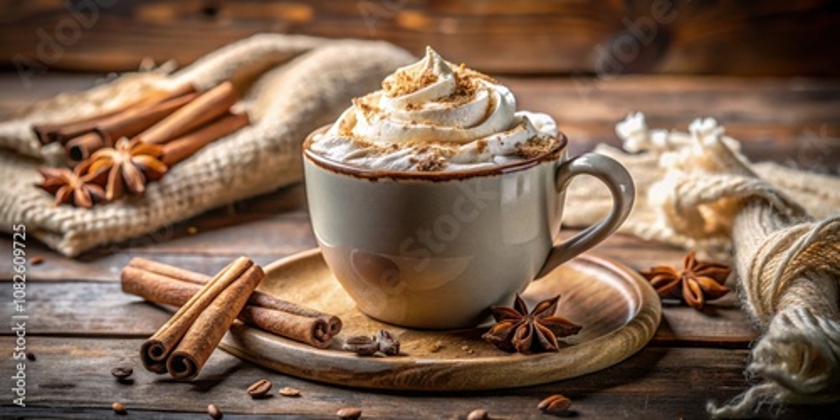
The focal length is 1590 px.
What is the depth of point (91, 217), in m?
0.775
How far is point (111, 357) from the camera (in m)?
0.628
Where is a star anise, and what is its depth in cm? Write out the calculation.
Location: (530, 326)
Edges: (484, 333), (580, 326)
Apparent span = sqrt((580 - 484)^2 + (333 - 326)^2) = 96 px
True span ≈ 3.7 cm
Depth = focal length * true span / apparent span = 1590 * 3.7 / 96 = 61.3 cm
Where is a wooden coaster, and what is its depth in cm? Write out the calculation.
Location: (457, 350)
Edges: (222, 343), (656, 323)
Apparent span = sqrt((656 - 222)^2 + (343 - 323)^2) = 434 px
True span ≈ 16.8 cm
Depth = focal length * true span / apparent span = 1590 * 16.8 / 434 = 61.5 cm
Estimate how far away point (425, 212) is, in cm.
60.2
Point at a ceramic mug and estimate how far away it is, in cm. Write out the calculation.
Location: (449, 232)
Edges: (321, 246), (627, 212)
Apparent span = sqrt((627 - 321)^2 + (246 - 212)^2) = 308 px
True span ≈ 11.9 cm
Depth = focal length * true span / apparent span = 1590 * 11.9 / 308 = 61.4 cm
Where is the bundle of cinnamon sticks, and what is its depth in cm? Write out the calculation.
Location: (215, 313)
Edges: (123, 289), (340, 321)
Apparent span = sqrt((340 - 123)^2 + (321 - 289)^2) = 219 px
True span ≈ 8.6 cm
Depth = focal length * true span / apparent span = 1590 * 8.6 / 219 = 62.4 cm
